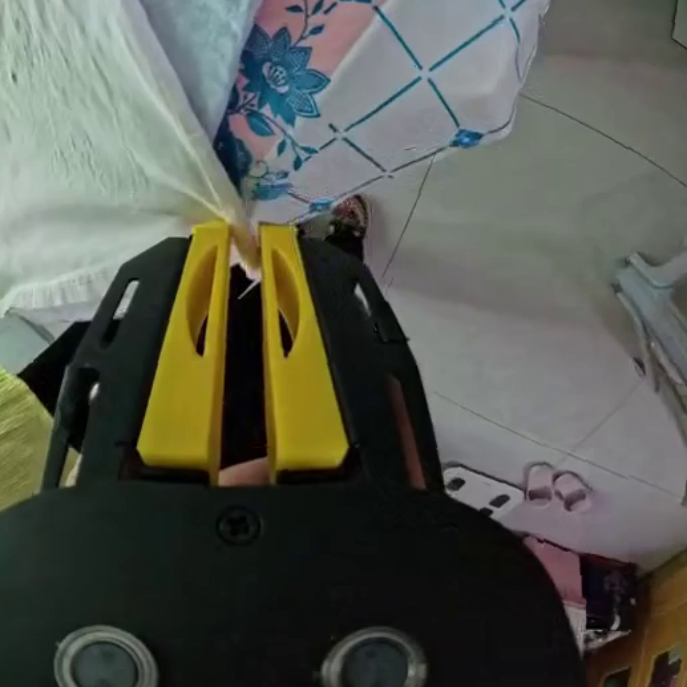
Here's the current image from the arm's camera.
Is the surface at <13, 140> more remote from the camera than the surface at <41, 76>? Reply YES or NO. YES
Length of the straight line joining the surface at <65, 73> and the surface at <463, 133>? 27.6 cm
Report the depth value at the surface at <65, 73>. 16.4 cm
